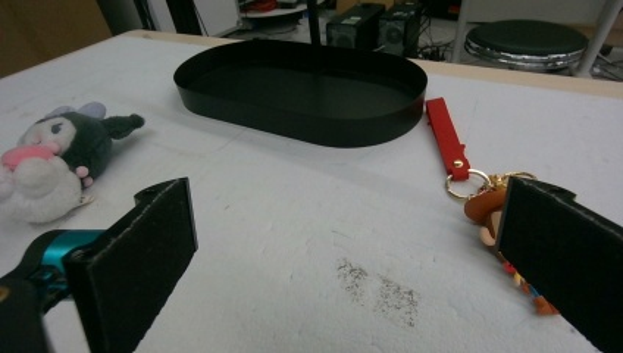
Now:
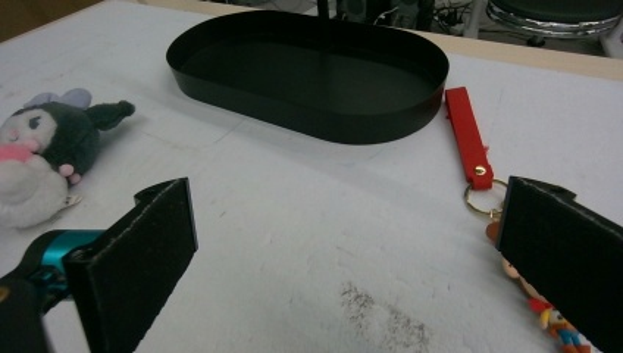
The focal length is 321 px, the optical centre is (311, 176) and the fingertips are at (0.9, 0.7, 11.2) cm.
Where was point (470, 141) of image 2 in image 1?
[448, 141]
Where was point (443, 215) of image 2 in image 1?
[426, 201]
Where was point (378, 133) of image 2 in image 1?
[367, 136]
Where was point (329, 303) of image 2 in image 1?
[327, 277]
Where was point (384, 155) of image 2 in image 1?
[373, 155]
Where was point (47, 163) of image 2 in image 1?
[66, 164]
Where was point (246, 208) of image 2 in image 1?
[248, 202]
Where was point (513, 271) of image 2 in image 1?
[490, 242]
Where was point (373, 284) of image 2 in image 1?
[366, 259]
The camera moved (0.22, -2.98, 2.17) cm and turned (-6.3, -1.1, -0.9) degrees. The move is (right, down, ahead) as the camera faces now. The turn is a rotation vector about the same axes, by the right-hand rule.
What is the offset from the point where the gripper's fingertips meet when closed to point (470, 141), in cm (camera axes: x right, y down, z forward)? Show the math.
In image 1: (448, 141)
Lens distortion: small
Corrected for the turn = (448, 141) rotated by (6.3, 1.1, 0.9) degrees = (459, 107)
Parallax in y = 107 - 141 = -34 px
Pixels from centre = 107 - 176 = -69 px
Depth = (focal length × move down - pixels from centre × move ahead) / parallax = (321 × (-2.98) - (-69) × 2.17) / (-34) = (-956.58 - (-149.73)) / (-34) = -806.85 / (-34) = 23.7 cm
Right of the camera = (x - centre x) × depth / focal length = (470 - 311) × 23.7 / 321 = 11.7 cm
Down from the camera = (y - centre y) × depth / focal length = (141 - 176) × 23.7 / 321 = -2.6 cm
Offset = (right, down, depth) - fingertips = (11.7, -2.6, 23.7) - (0.9, 0.7, 11.2) = (10.8, -3.3, 12.5) cm
Between the fingers? no
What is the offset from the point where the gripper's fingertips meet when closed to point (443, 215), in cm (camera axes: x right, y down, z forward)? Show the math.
In image 1: (426, 201)
Lens distortion: small
Corrected for the turn = (426, 201) rotated by (6.3, 1.1, 0.9) degrees = (433, 168)
Parallax in y = 168 - 215 = -47 px
Pixels from centre = 168 - 176 = -8 px
Depth = (focal length × move down - pixels from centre × move ahead) / parallax = (321 × (-2.98) - (-8) × 2.17) / (-47) = (-956.58 - (-17.36)) / (-47) = -939.22 / (-47) = 20.0 cm
Right of the camera = (x - centre x) × depth / focal length = (443 - 311) × 20.0 / 321 = 8.2 cm
Down from the camera = (y - centre y) × depth / focal length = (215 - 176) × 20.0 / 321 = 2.4 cm
Offset = (right, down, depth) - fingertips = (8.2, 2.4, 20.0) - (0.9, 0.7, 11.2) = (7.3, 1.7, 8.8) cm
Between the fingers? no
